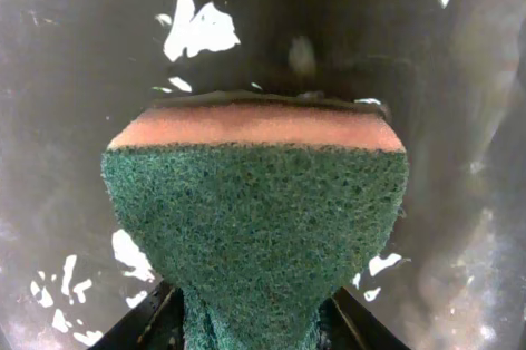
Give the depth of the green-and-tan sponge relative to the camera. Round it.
3 in.
